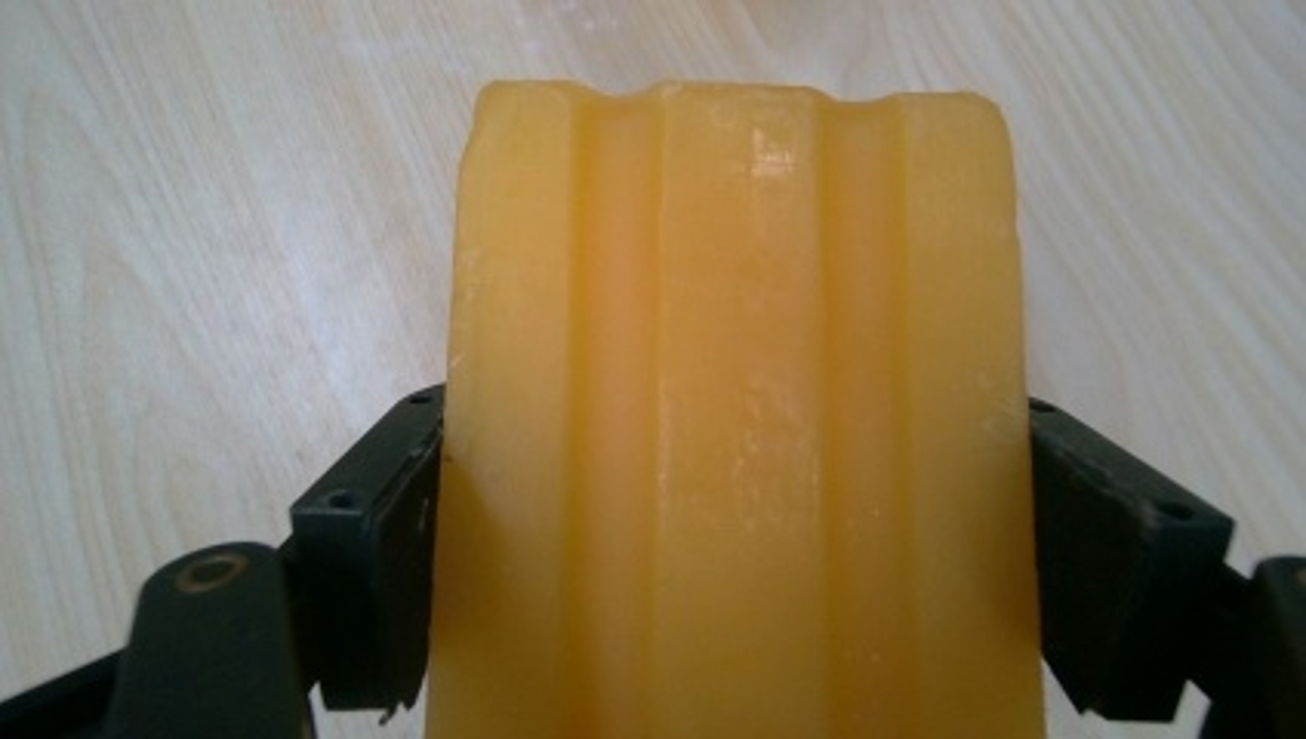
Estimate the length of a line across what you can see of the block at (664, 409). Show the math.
Real size ≈ 6.7 cm
Opposite edges: (445, 409), (1027, 409)
Apparent size = 1027 - 445 = 582 px
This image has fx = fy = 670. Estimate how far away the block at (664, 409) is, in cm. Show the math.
Distance from the camera = focal length × real size / apparent size = 670 × 6.7 / 582 = 7.7 cm
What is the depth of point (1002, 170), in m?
0.08
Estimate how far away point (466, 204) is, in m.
0.08
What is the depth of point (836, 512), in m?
0.07
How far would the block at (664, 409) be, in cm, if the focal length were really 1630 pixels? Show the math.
Distance from the camera = focal length × real size / apparent size = 1630 × 6.7 / 582 = 18.8 cm
